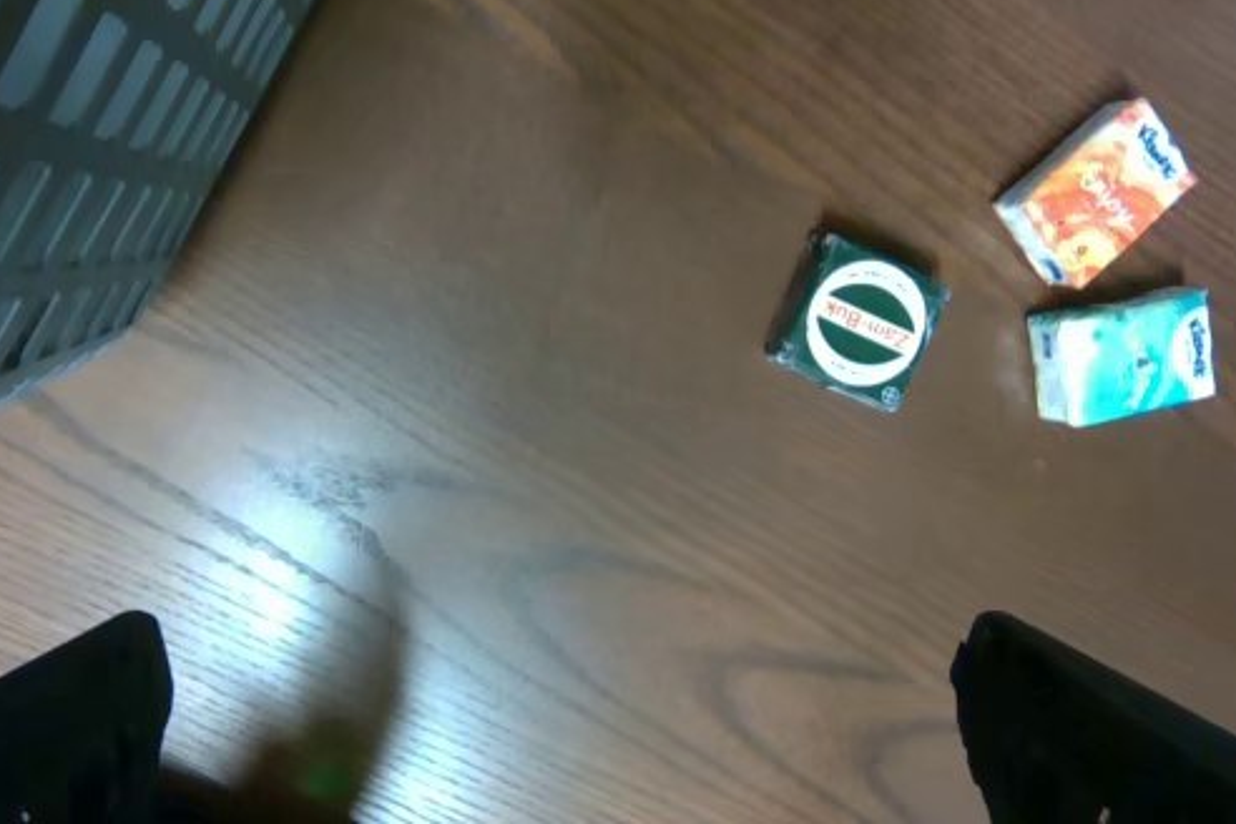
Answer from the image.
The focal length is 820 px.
Q: Width of the green packet @ (1121, 355) greater than 11 cm? Return a boolean.
A: False
Q: What would you say the width of the round label @ (865, 310) is?
A: 5.4 cm
